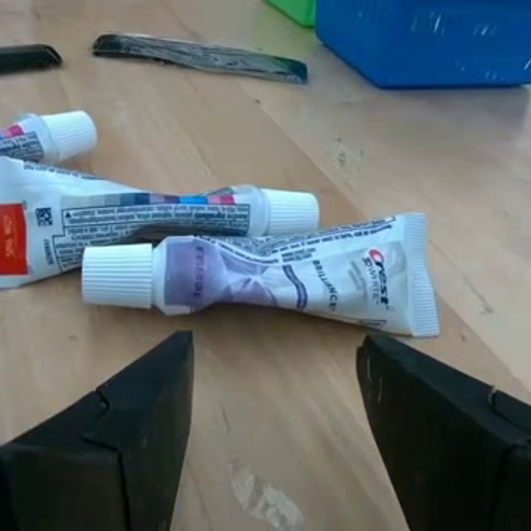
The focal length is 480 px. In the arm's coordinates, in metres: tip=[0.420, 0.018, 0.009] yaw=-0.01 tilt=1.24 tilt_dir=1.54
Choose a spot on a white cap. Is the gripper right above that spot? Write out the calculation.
White cap: at (118, 264)
Going straight down, the gripper lands at: (263, 397)
Error right in the picture ≈ -0.038 m
Error up in the picture ≈ 0.022 m
Picture right, in the arm's axes = (cos(yaw), sin(yaw)) = (cos(-0.01), sin(-0.01)) = (1.000, -0.010)
Picture up, in the arm's axes = (-sin(yaw), cos(yaw)) = (0.010, 1.000)
Move = error right · picture right + error up · picture up = -0.038 · (1.000, -0.010) + 0.022 · (0.010, 1.000) = (-0.038, 0.022) m
Goal = tip + move = (0.420, 0.018) + (-0.038, 0.022) = (0.382, 0.040) m
Length of the move = √((-0.038)² + 0.022²) = 0.044 m
Lined up (within 0.02 m)? 0.044 ≥ 0.02, so no
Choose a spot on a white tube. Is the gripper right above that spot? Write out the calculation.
White tube: at (345, 273)
Going straight down, the gripper lands at: (263, 397)
Error right in the picture ≈ 0.022 m
Error up in the picture ≈ 0.026 m
Picture right, in the arm's axes = (cos(yaw), sin(yaw)) = (cos(-0.01), sin(-0.01)) = (1.000, -0.010)
Picture up, in the arm's axes = (-sin(yaw), cos(yaw)) = (0.010, 1.000)
Move = error right · picture right + error up · picture up = 0.022 · (1.000, -0.010) + 0.026 · (0.010, 1.000) = (0.022, 0.026) m
Goal = tip + move = (0.420, 0.018) + (0.022, 0.026) = (0.442, 0.044) m
Length of the move = √(0.022² + 0.026²) = 0.034 m
Lined up (within 0.02 m)? 0.034 ≥ 0.02, so no
